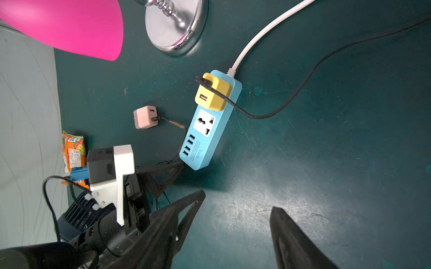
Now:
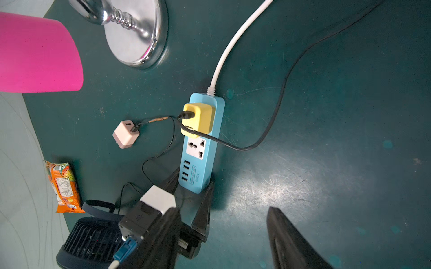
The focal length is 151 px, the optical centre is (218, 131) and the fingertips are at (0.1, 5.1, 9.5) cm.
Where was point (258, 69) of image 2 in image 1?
[292, 69]
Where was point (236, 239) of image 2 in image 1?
[239, 245]
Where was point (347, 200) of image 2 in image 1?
[374, 226]
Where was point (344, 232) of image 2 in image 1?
[365, 261]
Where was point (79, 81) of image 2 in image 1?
[117, 50]
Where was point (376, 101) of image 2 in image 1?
[423, 120]
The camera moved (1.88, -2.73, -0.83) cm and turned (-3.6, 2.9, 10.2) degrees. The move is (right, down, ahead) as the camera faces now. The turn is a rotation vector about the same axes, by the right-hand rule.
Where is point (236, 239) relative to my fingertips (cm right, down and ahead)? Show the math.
Same point in image 1: (239, 245)
Lens distortion: small, but non-square pixels can throw off triangulation
Depth ≈ 28.4 cm
Right of the camera ≈ 3.4 cm
Down from the camera ≈ 18.8 cm
Offset = (right, down, depth) − fingertips = (3.4, 18.8, 28.4) − (0.1, 5.1, 9.5) = (3.3, 13.7, 18.9) cm
If I closed now, would that point be between the fingertips? no
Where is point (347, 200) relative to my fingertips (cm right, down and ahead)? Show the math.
Same point in image 1: (374, 226)
Lens distortion: small
Corrected for the turn = (374, 226) rotated by (3.6, -2.9, -10.2) degrees = (367, 183)
Parallax in x = 367 − 347 = 20 px
Pixels from centre = 367 − 218 = 149 px
Depth = (focal length × move right − pixels from centre × move ahead) ÷ parallax = (151 × 1.88 − 149 × (-0.83)) ÷ 20 = (283.88 − (-123.67)) ÷ 20 = 407.55 ÷ 20 = 20.4 cm
Right of the camera ≈ 17.4 cm
Down from the camera ≈ 8.7 cm
Offset = (right, down, depth) − fingertips = (17.4, 8.7, 20.4) − (0.1, 5.1, 9.5) = (17.3, 3.6, 10.9) cm
If I closed now, would that point be between the fingertips? no
